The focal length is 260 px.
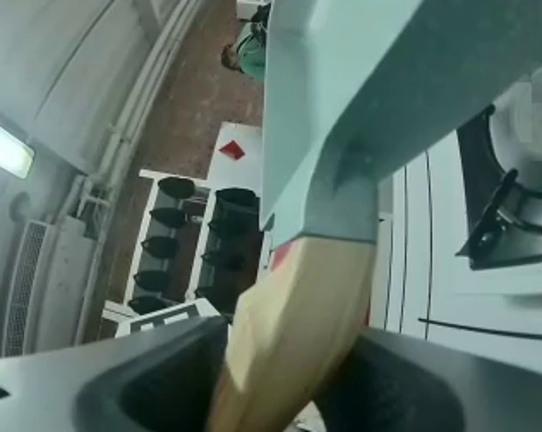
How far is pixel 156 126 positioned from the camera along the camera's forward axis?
2.565 metres

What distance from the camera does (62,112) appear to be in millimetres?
1711

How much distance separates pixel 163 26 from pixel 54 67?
5.718ft

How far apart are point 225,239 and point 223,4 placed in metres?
3.563

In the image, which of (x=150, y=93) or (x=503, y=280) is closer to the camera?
(x=503, y=280)

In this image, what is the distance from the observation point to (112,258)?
87.68 inches

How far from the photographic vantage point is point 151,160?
2476 mm

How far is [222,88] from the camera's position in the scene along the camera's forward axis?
272.3 cm

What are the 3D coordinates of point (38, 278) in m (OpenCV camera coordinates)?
(-1.710, 0.499, 1.520)

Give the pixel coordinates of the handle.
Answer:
[289,342]

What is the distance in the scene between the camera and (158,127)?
2564mm

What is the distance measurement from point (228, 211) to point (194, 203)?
55.3 cm

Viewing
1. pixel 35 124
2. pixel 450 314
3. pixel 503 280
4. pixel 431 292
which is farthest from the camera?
pixel 35 124

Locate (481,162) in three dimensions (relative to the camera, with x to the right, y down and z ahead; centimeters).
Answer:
(19.8, -4.7, 20.1)

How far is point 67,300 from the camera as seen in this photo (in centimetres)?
184.7

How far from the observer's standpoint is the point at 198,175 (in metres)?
2.470

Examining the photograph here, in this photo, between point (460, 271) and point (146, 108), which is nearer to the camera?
point (460, 271)

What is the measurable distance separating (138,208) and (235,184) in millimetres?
1194
